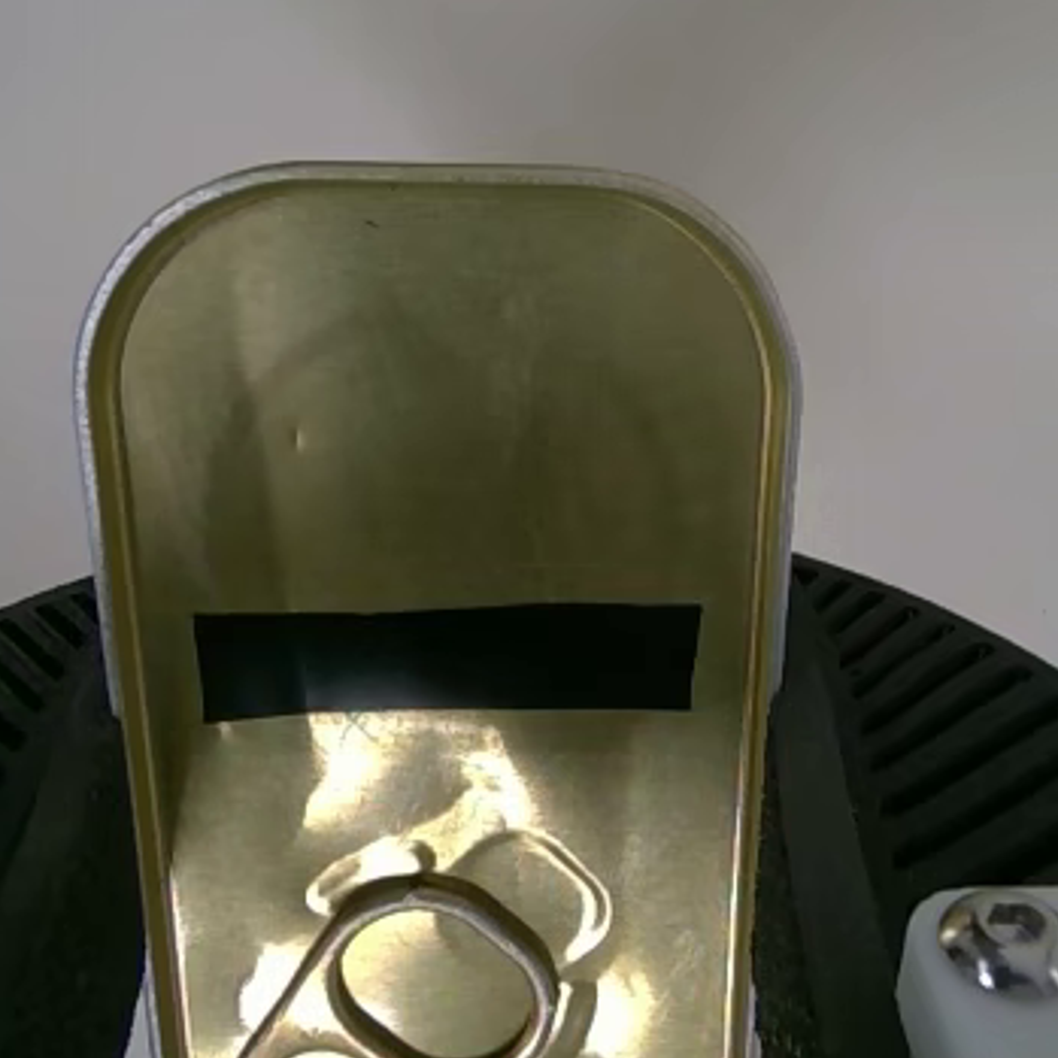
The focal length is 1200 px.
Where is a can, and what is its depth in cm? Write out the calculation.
Pixel: (438, 435)
Edge pixels: (113, 698), (768, 698)
Span in pixels = 768 - 113 = 655 px
True span ≈ 5.2 cm
Depth = focal length × true span / span in pixels = 1200 × 5.2 / 655 = 9.5 cm
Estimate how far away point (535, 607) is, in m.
0.095
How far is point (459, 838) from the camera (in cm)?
9.9
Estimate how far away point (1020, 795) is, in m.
0.083
